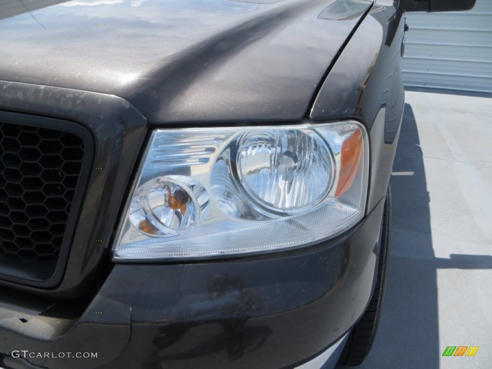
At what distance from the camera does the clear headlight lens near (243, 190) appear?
Roughly 137.3 centimeters from the viewpoint.
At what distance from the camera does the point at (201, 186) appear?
Roughly 135.8 centimeters from the viewpoint.
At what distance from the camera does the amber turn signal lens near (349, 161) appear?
Roughly 139.2 centimeters from the viewpoint.
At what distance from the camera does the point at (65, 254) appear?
Roughly 134.6 centimeters from the viewpoint.
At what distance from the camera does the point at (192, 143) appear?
Roughly 134.4 centimeters from the viewpoint.
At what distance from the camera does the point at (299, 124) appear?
Roughly 135.1 centimeters from the viewpoint.
